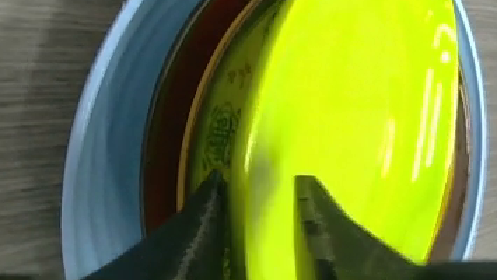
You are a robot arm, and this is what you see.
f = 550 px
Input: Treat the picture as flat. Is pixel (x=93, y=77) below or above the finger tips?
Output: Above.
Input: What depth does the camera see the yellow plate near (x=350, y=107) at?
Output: Approximately 7.4 inches.
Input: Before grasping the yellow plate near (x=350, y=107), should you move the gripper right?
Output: Yep.
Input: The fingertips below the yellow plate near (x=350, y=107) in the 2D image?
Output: Yep.
